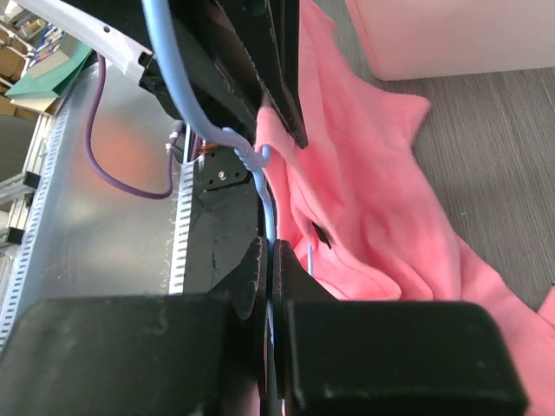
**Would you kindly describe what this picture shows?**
Dark gripper jaws hold a light-blue hanger-like object beside a pink piece of fabric on a grey surface, with a metal panel and a purple cable on the left.

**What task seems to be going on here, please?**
A robot seems to be putting a pink garment on a hanger.

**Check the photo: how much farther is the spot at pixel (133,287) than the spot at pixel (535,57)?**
15.2 cm

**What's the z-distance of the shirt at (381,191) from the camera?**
30.2 cm

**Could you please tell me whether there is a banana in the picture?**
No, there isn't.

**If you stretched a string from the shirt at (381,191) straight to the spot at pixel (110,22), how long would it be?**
24.6 cm

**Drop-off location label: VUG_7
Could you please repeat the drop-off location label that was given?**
VUG_7

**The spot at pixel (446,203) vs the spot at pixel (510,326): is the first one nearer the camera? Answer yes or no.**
no

